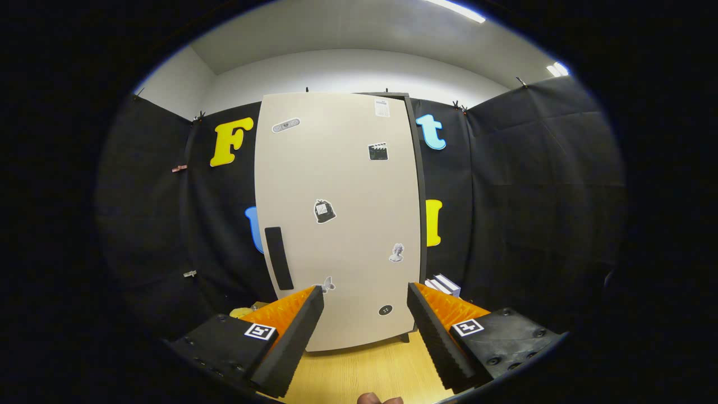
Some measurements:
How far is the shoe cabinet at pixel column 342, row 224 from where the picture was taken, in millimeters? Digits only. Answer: 334
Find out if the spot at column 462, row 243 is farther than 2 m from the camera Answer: no
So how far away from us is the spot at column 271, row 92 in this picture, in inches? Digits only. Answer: 30.6
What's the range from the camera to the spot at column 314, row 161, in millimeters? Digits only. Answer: 311
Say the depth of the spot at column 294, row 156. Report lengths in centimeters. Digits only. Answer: 29.6
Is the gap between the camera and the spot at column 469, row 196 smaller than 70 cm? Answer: no
